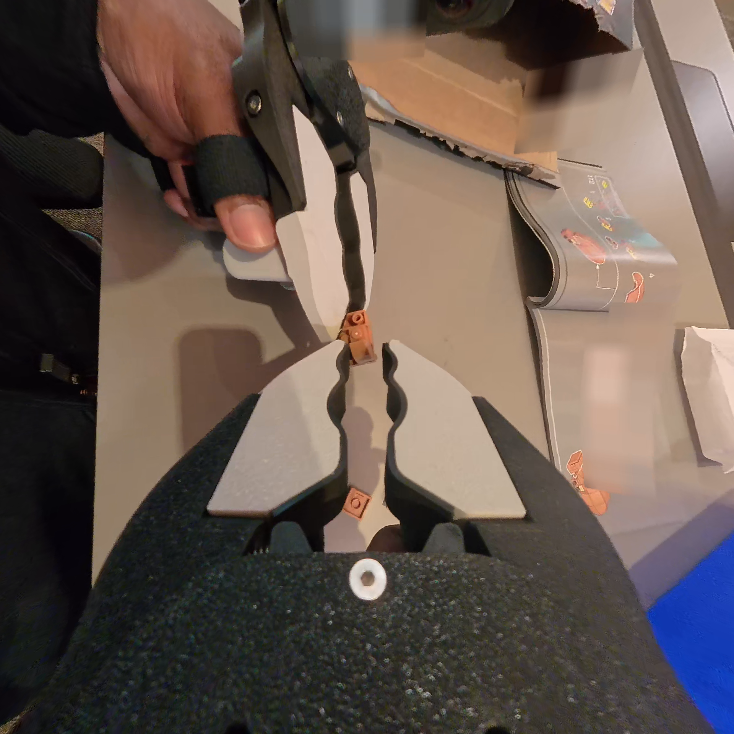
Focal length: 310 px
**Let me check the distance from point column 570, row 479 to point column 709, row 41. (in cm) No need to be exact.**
roughly 66 cm

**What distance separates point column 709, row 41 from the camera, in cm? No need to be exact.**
It's roughly 43 cm from the lens.

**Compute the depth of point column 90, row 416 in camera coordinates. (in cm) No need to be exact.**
Close to 18 cm.

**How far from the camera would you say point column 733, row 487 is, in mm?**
That's 286 mm.

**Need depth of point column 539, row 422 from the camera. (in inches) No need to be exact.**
Depth: 10 in.

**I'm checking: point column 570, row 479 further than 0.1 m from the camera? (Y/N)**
Y

